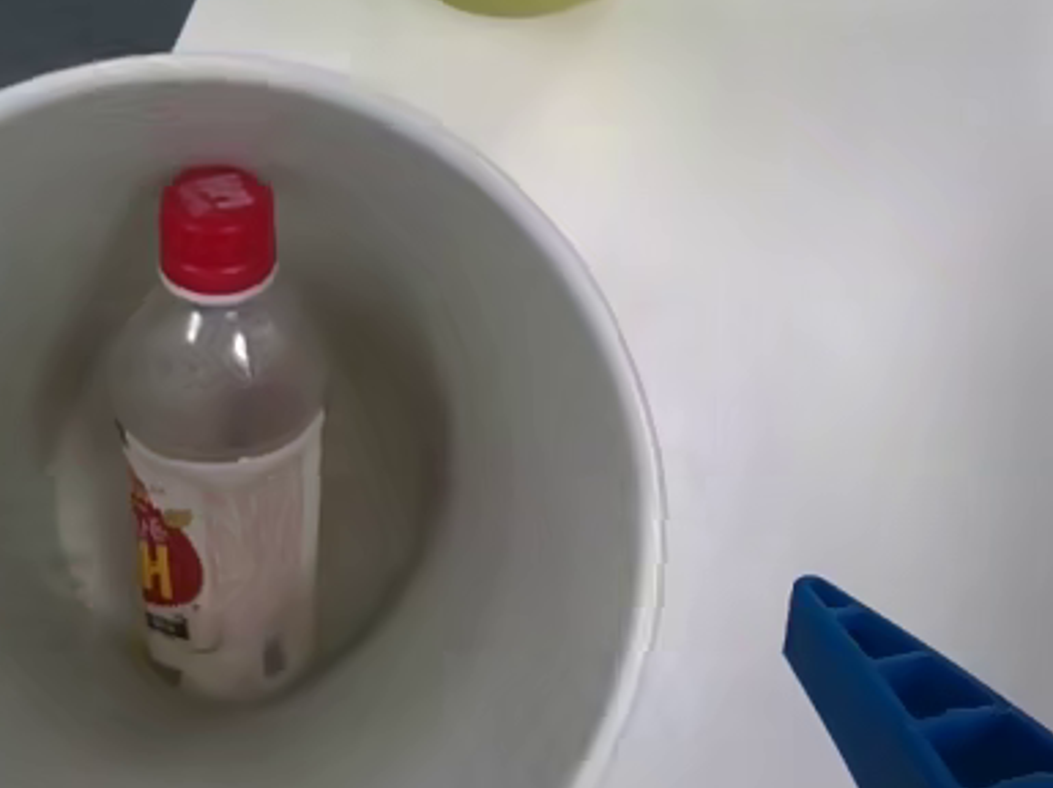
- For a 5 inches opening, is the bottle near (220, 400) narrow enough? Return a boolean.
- True
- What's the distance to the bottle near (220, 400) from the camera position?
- About 0.308 meters from the camera.
